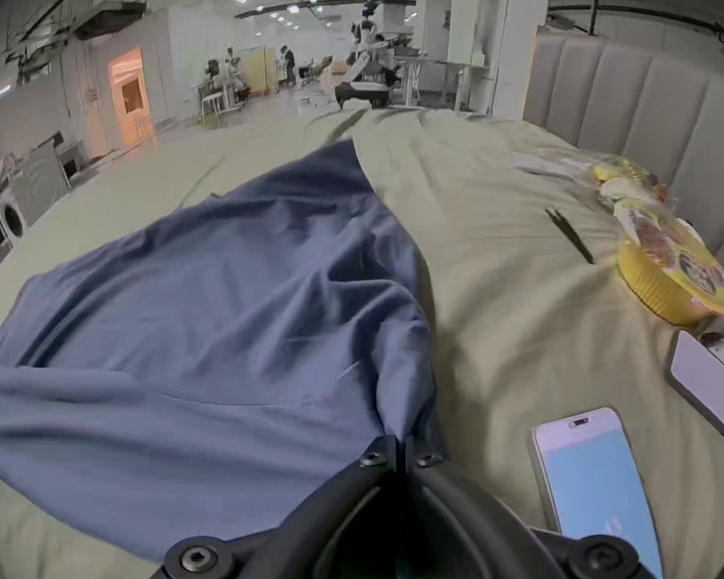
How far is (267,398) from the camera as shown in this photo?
0.498 feet

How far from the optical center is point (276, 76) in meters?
5.821

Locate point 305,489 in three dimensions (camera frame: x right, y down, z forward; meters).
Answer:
(-0.031, 0.095, 0.116)

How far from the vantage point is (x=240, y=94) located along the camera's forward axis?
516.5 cm

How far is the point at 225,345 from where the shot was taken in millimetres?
177

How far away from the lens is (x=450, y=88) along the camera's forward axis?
4129mm

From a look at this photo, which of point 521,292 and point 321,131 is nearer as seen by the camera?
point 521,292

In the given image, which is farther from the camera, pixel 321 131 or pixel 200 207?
pixel 321 131

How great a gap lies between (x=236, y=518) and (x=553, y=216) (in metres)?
0.417

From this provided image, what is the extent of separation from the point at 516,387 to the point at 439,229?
6.88 inches

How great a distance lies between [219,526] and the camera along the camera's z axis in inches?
3.99

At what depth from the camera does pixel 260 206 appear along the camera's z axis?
0.281 m

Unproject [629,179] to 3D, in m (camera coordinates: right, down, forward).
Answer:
(0.379, -0.177, 0.277)

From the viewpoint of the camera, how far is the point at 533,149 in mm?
505

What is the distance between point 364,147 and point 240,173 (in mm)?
217

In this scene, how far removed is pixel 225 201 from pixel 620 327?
399 mm

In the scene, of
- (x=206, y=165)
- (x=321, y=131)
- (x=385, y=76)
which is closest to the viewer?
(x=206, y=165)

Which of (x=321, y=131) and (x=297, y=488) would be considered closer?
(x=297, y=488)

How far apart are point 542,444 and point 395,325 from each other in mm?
111

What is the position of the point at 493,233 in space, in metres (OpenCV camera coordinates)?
(0.133, -0.060, 0.272)

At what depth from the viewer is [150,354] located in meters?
0.176

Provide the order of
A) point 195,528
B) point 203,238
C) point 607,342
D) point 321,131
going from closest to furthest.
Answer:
point 195,528 < point 607,342 < point 203,238 < point 321,131

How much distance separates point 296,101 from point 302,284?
5.625 meters
